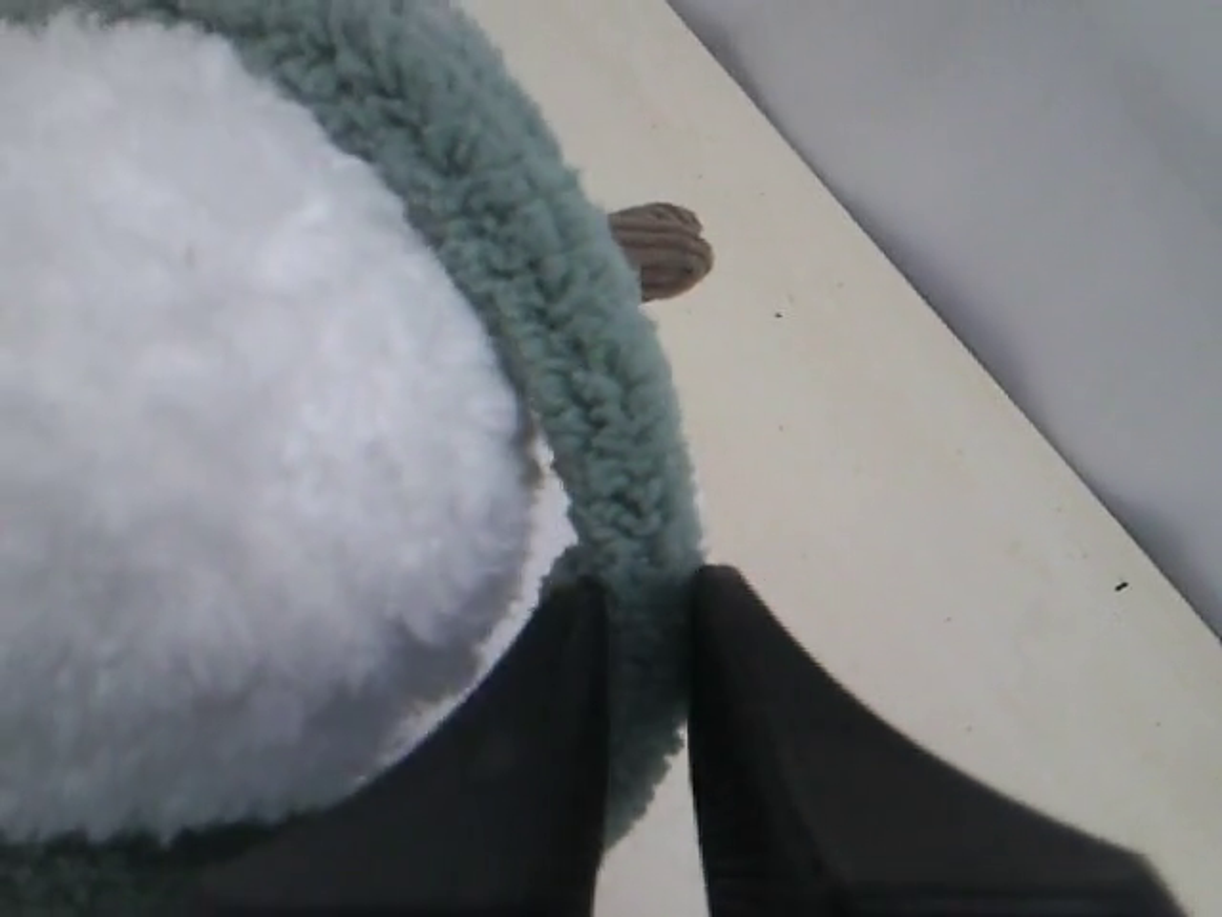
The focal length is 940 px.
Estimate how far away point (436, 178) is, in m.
0.106
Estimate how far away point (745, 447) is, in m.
0.340
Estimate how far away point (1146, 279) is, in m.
0.336
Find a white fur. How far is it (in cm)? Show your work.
Location: (264, 463)
Edge pixels: (265, 85), (265, 816)
Size in the image = 816 - 85 = 731 px
Physical size ≈ 7.9 cm
Depth = focal length * physical size / size in the image = 940 * 7.9 / 731 = 10.2 cm
